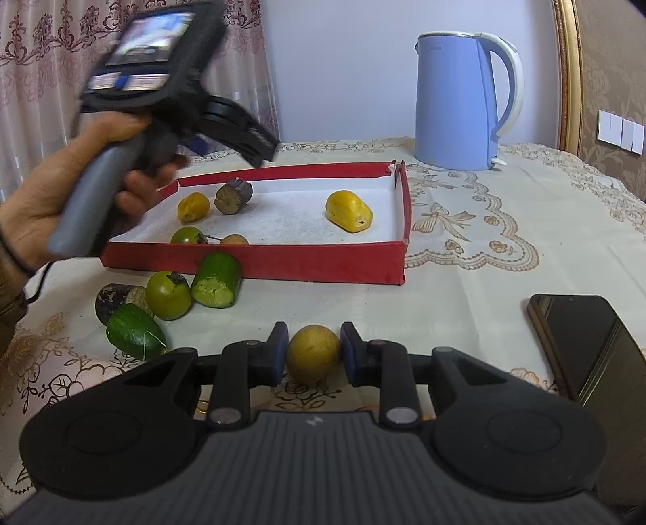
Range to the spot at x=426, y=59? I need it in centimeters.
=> 38.5 centimeters.
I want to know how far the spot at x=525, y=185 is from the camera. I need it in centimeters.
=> 35.6 centimeters.
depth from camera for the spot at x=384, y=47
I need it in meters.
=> 0.954 meters.
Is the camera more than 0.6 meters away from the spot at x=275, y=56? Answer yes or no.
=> Yes.
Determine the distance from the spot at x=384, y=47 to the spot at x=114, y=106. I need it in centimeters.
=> 116.7 centimeters.
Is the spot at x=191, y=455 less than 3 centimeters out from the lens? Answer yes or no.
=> No.
